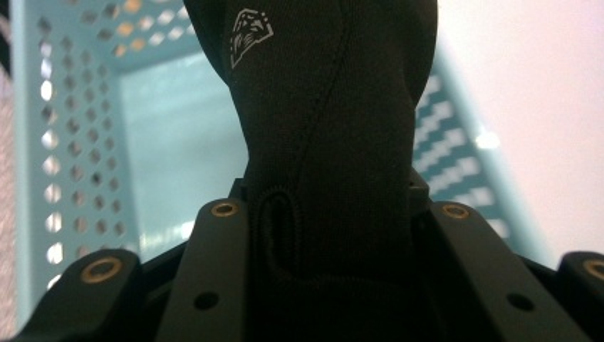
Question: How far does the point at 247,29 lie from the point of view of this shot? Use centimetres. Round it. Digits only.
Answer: 8

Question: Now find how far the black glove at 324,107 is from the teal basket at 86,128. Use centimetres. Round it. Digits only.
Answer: 19

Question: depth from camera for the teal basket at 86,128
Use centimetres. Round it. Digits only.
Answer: 20

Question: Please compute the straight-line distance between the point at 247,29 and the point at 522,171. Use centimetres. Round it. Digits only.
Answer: 22

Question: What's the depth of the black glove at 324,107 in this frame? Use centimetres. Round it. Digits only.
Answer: 7

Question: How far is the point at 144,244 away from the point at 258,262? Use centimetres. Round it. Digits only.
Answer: 18

